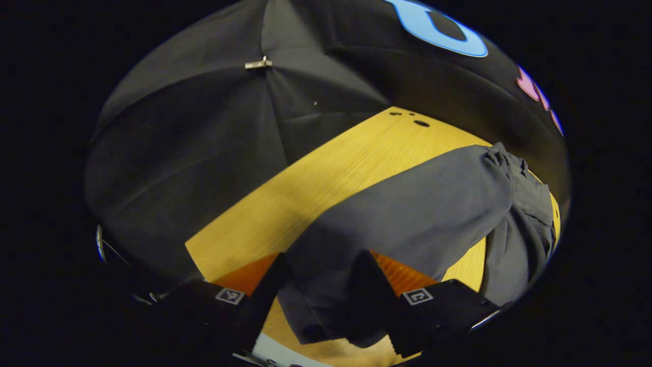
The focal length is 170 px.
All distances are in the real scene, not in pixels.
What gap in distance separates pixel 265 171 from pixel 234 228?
1.450 ft

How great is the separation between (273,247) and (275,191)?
0.294 feet

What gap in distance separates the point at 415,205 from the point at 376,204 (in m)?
0.053

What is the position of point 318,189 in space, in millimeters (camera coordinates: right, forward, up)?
(-9, 213, -3)

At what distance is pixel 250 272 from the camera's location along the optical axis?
9.6 cm

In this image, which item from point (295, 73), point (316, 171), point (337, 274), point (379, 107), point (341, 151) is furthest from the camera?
point (379, 107)

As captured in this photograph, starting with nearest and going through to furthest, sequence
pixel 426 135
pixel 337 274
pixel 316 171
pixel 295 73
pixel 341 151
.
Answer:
pixel 337 274, pixel 316 171, pixel 341 151, pixel 426 135, pixel 295 73

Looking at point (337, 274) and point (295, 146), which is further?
point (295, 146)

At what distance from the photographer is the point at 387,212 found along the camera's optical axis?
0.585 ft

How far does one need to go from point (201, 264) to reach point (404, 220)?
24.4 cm

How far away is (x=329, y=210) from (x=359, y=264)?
0.077 meters

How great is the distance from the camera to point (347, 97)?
0.512m

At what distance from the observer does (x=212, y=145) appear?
0.408m

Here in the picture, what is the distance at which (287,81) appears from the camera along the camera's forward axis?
1.459 ft

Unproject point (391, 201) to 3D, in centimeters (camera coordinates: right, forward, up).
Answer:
(8.2, 19.0, -1.9)

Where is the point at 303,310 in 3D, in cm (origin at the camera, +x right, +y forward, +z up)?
(-1.8, 10.1, -11.9)

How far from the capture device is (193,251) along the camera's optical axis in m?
0.138

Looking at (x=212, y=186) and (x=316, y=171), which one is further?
(x=212, y=186)

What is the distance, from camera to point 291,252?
14.6 centimetres

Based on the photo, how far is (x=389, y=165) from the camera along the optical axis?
25.0cm

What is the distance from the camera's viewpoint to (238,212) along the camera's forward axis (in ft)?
0.607

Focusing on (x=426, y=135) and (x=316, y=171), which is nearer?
(x=316, y=171)

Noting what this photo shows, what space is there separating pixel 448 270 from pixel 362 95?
2.056 feet
